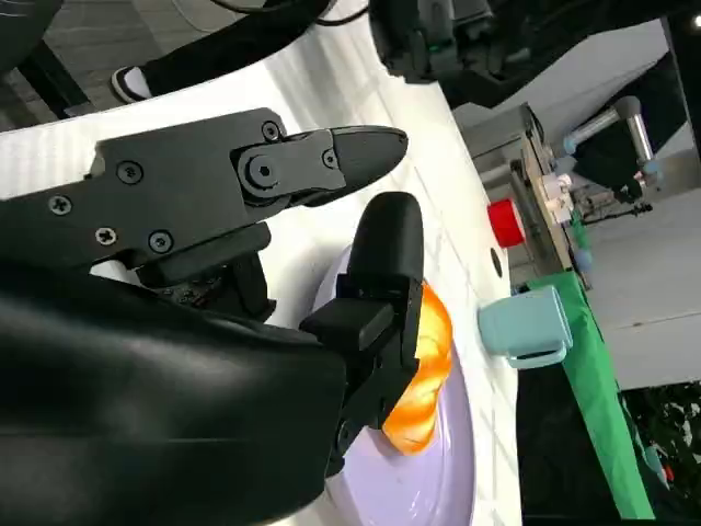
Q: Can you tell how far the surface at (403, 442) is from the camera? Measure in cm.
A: 25.6 centimetres
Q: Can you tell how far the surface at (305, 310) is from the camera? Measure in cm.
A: 24.0 centimetres
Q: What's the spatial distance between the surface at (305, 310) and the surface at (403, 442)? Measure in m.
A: 0.101 metres
